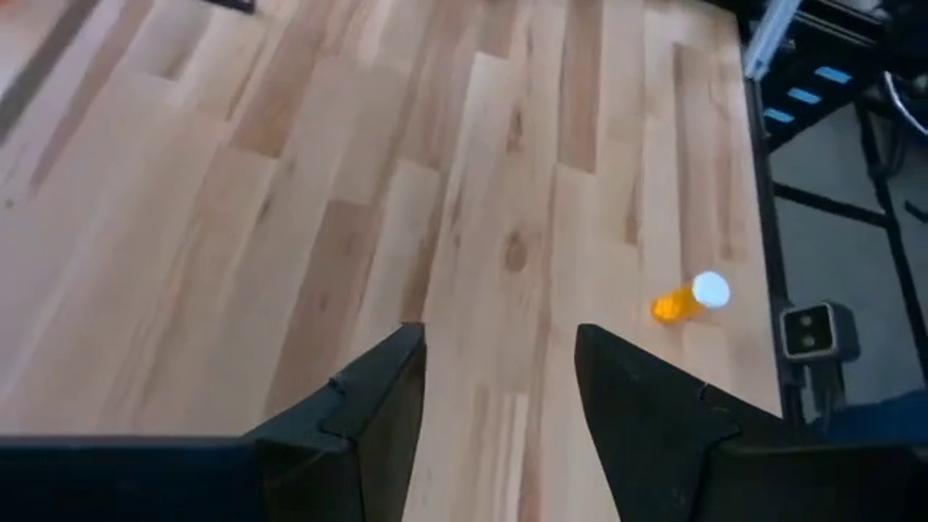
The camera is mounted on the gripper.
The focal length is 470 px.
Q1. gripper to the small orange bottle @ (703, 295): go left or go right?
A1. right

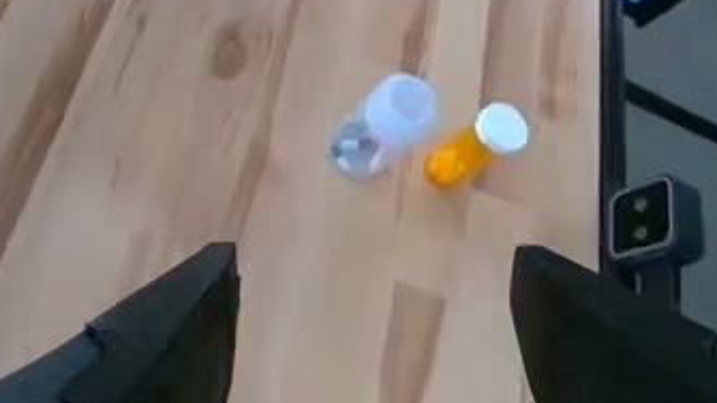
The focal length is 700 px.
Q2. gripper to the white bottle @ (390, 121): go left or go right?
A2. right

